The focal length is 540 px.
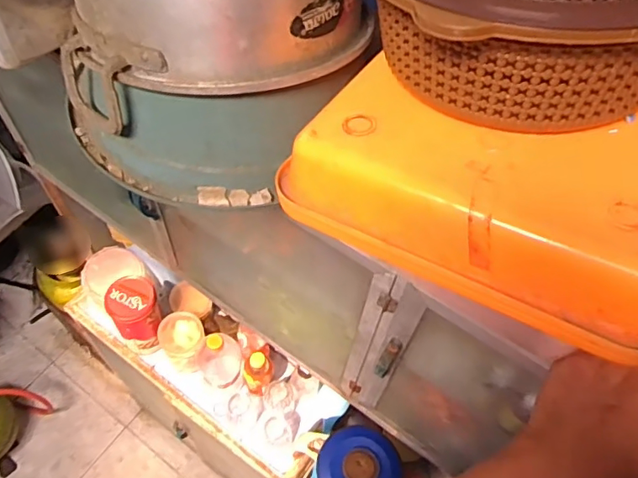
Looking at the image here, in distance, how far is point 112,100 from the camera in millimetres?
394

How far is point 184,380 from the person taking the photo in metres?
1.16

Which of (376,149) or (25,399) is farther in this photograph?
(25,399)

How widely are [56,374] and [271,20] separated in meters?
2.02

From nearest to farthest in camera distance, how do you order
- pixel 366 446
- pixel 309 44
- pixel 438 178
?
pixel 438 178 < pixel 309 44 < pixel 366 446

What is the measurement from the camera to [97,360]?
203.9 cm

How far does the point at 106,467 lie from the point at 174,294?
1.03 meters

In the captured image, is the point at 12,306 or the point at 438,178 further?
the point at 12,306

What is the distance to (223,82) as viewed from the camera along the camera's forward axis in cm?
38.4

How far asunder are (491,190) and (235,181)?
204 mm

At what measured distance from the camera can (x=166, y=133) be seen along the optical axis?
0.42 metres

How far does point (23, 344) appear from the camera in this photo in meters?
2.06

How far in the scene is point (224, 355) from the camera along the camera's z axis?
115.0 centimetres

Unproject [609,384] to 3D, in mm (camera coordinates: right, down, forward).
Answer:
(188, 95, 364)

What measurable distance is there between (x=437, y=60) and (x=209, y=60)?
6.16 inches

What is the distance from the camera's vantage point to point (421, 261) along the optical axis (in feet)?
1.15

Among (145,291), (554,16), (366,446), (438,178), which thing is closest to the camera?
(554,16)

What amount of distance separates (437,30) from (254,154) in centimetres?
18.4

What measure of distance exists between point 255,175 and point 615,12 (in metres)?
0.26

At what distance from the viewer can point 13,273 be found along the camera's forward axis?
2.10 meters

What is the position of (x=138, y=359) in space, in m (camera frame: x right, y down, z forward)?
(-0.400, 0.266, 1.168)

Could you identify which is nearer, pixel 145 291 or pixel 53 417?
pixel 145 291

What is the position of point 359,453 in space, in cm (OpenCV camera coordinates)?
(6.6, 35.6, 90.0)
